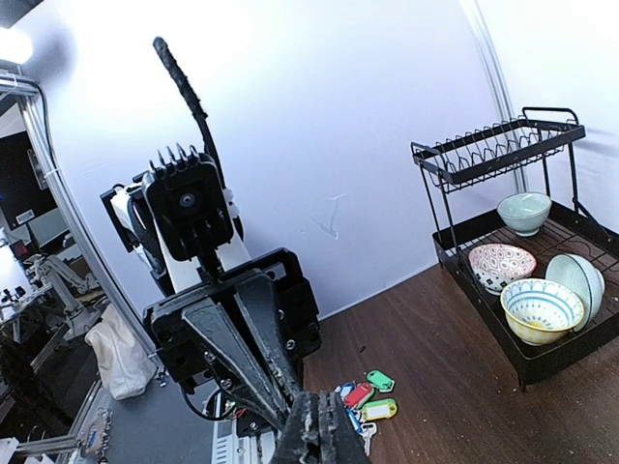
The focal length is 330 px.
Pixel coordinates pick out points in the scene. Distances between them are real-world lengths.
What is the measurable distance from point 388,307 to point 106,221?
61.1cm

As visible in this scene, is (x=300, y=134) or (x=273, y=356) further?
(x=300, y=134)

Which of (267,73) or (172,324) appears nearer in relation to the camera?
(172,324)

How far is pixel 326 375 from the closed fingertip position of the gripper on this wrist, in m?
0.464

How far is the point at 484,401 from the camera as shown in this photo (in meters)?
0.346

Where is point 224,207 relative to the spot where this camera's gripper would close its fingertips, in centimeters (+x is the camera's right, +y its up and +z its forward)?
(-4.4, 6.5, 6.0)

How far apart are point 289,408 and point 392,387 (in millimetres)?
383

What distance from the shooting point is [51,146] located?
1.757 ft

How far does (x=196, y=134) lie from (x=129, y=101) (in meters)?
0.164

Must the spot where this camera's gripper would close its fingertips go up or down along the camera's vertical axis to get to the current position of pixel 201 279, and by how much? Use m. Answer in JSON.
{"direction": "up", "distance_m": 0.024}

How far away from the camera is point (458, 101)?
67.2 cm

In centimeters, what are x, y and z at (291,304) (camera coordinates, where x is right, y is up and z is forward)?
(-1.4, -4.7, 19.9)

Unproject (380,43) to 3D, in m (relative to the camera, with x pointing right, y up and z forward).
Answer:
(0.141, 0.391, 0.609)

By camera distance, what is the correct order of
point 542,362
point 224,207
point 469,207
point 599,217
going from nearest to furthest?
point 224,207
point 542,362
point 599,217
point 469,207

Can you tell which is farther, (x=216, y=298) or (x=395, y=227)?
(x=395, y=227)

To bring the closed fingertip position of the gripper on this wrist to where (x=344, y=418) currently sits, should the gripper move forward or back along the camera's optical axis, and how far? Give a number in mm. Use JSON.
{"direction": "back", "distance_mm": 17}

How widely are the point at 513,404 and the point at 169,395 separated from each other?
63.3cm

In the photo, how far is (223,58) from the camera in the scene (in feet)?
1.859

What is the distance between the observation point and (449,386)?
39.6cm

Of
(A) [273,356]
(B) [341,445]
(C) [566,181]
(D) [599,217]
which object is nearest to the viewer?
(B) [341,445]

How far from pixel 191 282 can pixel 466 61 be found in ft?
2.510

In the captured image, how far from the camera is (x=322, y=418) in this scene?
0.246 ft

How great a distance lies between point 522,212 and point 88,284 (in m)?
1.403

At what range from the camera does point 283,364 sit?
12.8 cm

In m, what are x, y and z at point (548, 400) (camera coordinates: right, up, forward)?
(0.291, -0.212, 0.295)

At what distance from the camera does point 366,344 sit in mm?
551

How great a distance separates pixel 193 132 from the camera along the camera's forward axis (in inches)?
23.37
